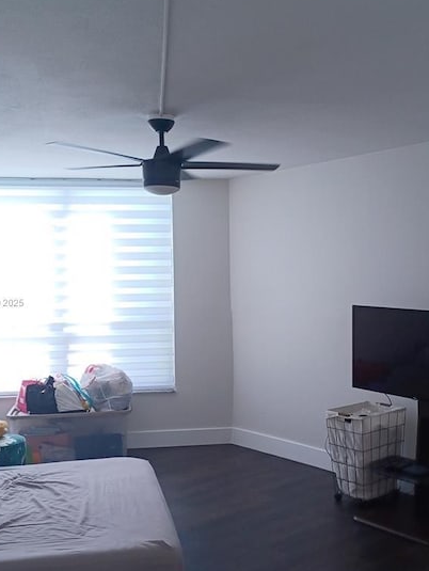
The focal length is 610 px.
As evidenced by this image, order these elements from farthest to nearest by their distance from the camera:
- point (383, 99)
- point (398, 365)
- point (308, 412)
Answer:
point (308, 412)
point (398, 365)
point (383, 99)

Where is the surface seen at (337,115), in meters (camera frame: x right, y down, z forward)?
(0.70, -0.97, 3.50)

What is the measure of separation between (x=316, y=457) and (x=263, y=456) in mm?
571

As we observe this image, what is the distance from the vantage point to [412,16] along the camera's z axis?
212cm

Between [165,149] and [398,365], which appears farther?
[398,365]

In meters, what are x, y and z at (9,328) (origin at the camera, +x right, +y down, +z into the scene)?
(-1.92, 0.40, 5.73)

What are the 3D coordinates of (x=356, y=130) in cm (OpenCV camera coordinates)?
(91, -98, 391)

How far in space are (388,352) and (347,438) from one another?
2.21 ft

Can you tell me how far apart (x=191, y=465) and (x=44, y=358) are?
1.73m

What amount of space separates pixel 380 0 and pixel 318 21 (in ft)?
0.77

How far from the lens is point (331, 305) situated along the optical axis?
5094 mm

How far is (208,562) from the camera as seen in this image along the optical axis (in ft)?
11.5

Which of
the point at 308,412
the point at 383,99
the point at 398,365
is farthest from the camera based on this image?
the point at 308,412

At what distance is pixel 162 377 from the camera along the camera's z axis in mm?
5959

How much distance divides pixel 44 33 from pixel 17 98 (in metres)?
0.89

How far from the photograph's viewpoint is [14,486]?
3.56 meters

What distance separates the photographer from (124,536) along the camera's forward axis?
2.81 m

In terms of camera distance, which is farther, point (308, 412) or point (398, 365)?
point (308, 412)

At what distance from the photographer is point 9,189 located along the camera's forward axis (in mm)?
5690

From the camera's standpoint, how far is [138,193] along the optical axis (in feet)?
19.4

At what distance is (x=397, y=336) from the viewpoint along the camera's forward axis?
13.6ft

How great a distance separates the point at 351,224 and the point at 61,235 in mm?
2684

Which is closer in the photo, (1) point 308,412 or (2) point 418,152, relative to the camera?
(2) point 418,152
